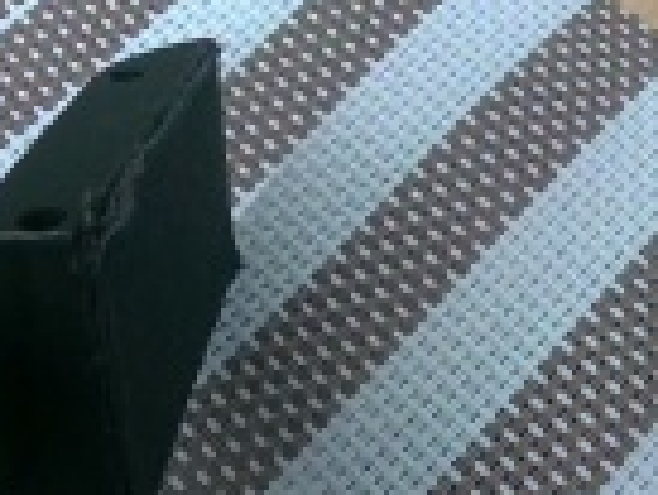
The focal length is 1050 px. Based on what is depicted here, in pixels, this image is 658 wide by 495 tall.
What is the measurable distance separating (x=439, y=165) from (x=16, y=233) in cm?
5.3

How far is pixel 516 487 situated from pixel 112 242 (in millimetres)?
48

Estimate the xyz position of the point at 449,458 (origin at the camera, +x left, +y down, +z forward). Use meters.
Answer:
(-0.012, 0.020, 0.101)

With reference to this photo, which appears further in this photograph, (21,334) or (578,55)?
(578,55)

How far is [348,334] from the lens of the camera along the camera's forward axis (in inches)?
4.19

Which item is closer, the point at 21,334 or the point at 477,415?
the point at 21,334

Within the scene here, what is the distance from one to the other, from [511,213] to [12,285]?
2.20 inches

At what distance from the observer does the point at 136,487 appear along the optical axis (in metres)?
0.077

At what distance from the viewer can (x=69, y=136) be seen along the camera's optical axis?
0.267ft

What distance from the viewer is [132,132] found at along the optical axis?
0.265 feet

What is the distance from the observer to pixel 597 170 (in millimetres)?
110

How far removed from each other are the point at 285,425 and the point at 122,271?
0.114ft

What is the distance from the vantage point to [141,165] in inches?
3.05

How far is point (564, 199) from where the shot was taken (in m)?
0.109

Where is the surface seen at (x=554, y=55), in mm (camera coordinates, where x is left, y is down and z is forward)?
(-26, -22, 114)

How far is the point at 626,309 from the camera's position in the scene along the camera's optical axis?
10.4 cm

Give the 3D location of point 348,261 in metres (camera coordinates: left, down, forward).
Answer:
(-0.002, 0.001, 0.109)

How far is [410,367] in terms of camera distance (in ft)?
0.343

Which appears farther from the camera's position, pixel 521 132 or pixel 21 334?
pixel 521 132

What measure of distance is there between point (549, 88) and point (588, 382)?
0.108 feet
